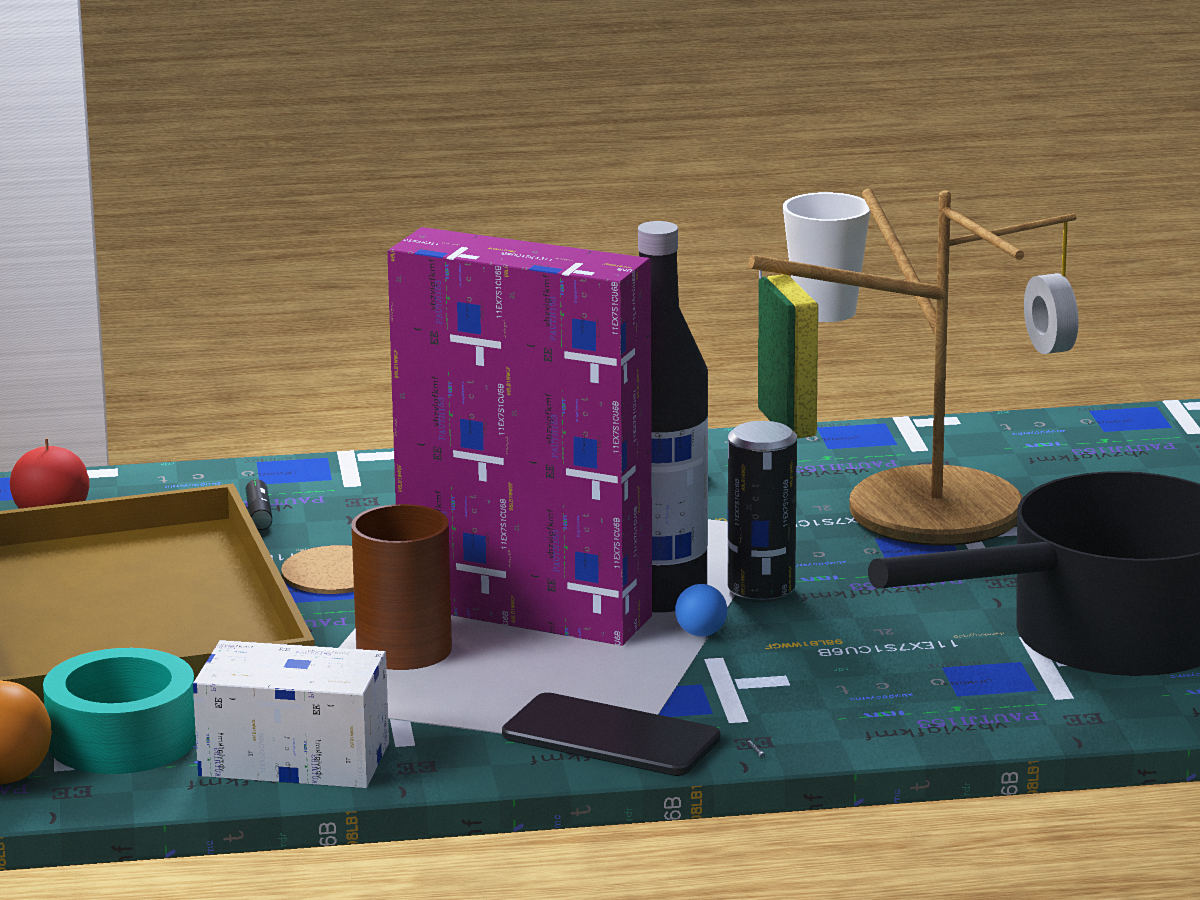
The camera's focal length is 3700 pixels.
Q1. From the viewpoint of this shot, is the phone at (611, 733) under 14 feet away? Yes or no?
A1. Yes

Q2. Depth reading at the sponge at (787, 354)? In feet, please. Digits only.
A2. 9.4

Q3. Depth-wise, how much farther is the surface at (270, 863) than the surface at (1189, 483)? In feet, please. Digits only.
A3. 3.4

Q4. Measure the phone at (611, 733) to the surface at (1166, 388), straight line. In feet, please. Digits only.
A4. 8.5

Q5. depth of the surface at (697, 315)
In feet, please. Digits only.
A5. 17.7

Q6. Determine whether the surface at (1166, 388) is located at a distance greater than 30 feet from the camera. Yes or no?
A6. No

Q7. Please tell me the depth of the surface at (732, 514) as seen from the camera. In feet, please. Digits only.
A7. 9.4

